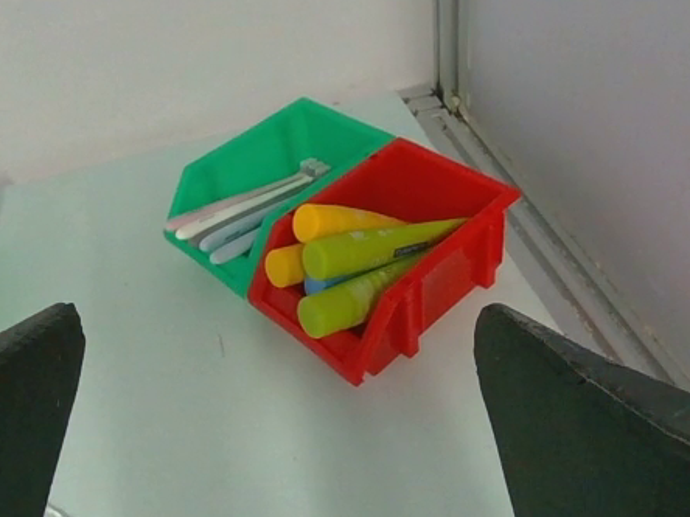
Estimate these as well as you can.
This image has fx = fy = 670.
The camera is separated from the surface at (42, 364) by 121 mm.
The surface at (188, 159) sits 717 mm from the camera.
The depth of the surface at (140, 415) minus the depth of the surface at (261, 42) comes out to -240 mm.
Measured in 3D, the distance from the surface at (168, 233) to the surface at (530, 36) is 370 mm.
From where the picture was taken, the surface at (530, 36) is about 619 mm away.
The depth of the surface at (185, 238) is 533 mm.
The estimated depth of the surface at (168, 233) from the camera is 544 mm.
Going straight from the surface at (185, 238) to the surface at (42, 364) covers 420 mm.
